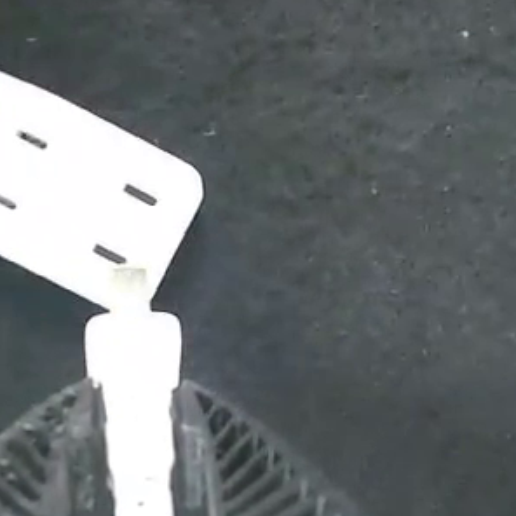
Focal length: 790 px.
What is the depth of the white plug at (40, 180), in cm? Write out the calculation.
Actual size ≈ 3.1 cm
Opposite edges: (2, 257), (77, 107)
Size in the image = √((77 - 2)² + (257 - 107)²) = 168 px
Distance from the camera = focal length × actual size / size in the image = 790 × 3.1 / 168 = 14.6 cm
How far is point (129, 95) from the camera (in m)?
0.158
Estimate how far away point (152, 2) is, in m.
0.155
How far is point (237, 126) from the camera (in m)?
0.159
